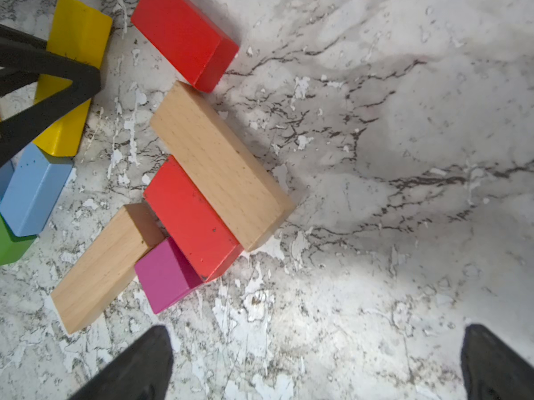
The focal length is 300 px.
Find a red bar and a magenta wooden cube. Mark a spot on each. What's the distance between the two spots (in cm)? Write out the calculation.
Red bar: at (195, 46), depth ≈ 15.6 cm
Magenta wooden cube: at (168, 277), depth ≈ 16.3 cm
Gap across the image ≈ 11.6 cm
Depth gap = 16.3 − 15.6 = 0.7 cm
Distance = √(gap across the image² + depth gap²) = √(11.6² + 0.7²) = 11.6 cm
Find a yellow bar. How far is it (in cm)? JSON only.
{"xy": [79, 25], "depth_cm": 17.5}
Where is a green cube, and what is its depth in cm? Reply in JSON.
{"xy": [5, 246], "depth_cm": 21.4}
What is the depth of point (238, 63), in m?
0.165
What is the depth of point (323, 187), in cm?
14.8
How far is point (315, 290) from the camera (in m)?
0.150
